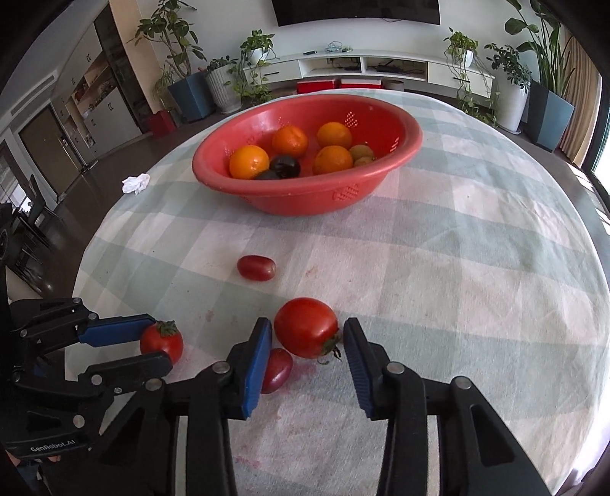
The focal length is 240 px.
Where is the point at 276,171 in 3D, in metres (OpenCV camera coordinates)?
(-0.027, -0.085, 0.201)

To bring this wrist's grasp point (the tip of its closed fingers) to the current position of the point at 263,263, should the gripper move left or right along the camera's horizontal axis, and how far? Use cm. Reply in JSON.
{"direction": "left", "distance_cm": 2.9}

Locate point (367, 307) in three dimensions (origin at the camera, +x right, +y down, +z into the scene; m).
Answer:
(0.037, 0.026, 0.138)

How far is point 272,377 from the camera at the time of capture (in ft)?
0.37

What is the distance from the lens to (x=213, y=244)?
19.0 centimetres

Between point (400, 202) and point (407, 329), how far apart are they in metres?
0.11

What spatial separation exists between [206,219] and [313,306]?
0.500 feet

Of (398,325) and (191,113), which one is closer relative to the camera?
(398,325)

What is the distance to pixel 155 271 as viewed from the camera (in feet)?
0.61

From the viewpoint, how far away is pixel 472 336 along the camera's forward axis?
11.2 cm

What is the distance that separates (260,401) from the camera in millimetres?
117

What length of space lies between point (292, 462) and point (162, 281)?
17.2cm

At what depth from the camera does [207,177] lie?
141mm

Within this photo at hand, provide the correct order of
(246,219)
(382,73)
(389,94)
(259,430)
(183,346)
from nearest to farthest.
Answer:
(259,430) < (183,346) < (246,219) < (389,94) < (382,73)

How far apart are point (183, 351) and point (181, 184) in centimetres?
21.5

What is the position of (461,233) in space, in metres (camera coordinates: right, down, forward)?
(0.122, -0.024, 0.152)

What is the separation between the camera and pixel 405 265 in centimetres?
14.7

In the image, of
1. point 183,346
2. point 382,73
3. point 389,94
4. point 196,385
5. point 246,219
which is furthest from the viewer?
point 382,73

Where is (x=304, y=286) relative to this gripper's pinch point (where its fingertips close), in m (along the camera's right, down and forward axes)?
(-0.002, -0.022, 0.024)

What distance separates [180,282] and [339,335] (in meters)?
0.13

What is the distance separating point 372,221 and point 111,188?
8.631 ft

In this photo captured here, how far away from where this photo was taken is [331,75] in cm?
148.0

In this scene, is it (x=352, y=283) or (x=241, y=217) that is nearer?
(x=352, y=283)

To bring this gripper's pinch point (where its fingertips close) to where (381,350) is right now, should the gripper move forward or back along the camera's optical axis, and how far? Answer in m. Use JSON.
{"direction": "back", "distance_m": 0.037}

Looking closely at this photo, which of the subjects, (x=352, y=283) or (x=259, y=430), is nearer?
(x=259, y=430)

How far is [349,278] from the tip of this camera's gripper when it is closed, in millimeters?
45

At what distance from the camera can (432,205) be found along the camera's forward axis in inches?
6.80
